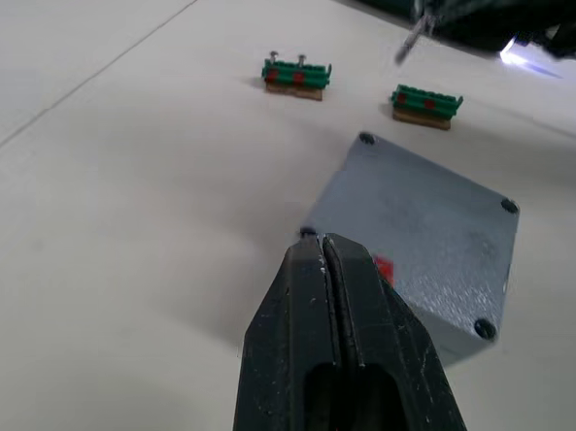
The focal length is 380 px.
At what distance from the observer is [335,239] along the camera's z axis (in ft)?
0.292

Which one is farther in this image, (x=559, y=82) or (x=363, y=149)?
(x=559, y=82)

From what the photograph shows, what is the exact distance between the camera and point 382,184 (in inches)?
6.32

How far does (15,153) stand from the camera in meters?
0.207

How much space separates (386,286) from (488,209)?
0.114m

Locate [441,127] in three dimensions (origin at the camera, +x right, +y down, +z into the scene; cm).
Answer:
(11.6, -6.7, 29.0)

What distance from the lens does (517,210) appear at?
163 mm

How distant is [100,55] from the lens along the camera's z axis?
273mm

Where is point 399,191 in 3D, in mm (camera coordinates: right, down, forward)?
(46, -10, 160)

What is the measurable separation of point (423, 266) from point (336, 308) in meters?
0.082

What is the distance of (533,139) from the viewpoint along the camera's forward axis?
30.7 cm

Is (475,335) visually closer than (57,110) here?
Yes

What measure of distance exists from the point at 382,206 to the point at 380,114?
156 mm

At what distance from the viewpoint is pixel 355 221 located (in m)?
0.147

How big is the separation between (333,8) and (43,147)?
11.83 inches

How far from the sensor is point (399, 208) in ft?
0.508

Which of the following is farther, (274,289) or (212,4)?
(212,4)

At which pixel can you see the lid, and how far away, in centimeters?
(430,228), 15.2 centimeters
